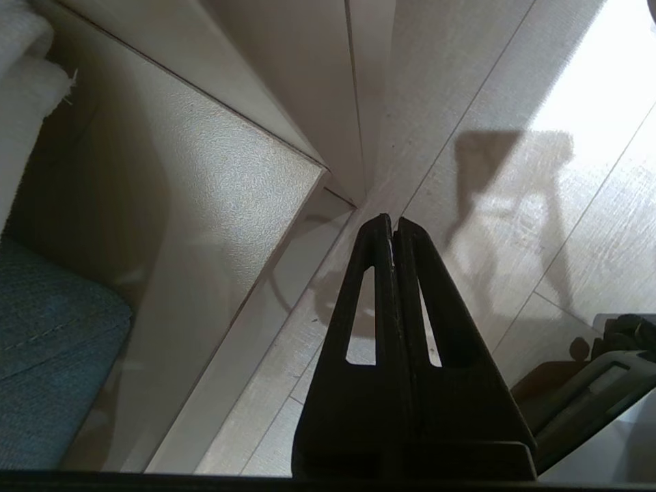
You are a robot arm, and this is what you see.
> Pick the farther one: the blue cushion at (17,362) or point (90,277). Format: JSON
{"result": "point (90,277)"}
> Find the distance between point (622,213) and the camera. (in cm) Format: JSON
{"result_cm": 54.0}
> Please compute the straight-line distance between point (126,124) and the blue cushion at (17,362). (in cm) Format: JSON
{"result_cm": 7.7}
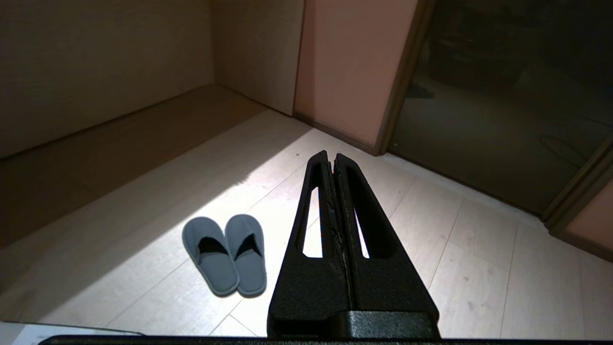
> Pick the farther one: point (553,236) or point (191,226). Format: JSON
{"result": "point (553,236)"}
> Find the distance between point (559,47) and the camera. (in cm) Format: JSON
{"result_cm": 90.5}
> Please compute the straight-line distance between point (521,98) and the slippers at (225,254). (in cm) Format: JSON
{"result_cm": 106.6}
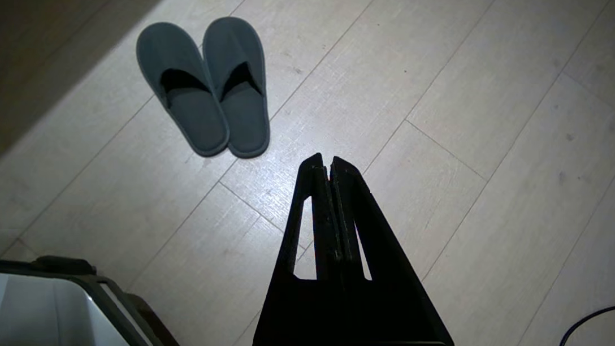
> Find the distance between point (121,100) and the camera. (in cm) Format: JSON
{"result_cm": 66.4}
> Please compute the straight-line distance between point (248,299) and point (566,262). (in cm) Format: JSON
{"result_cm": 58.1}
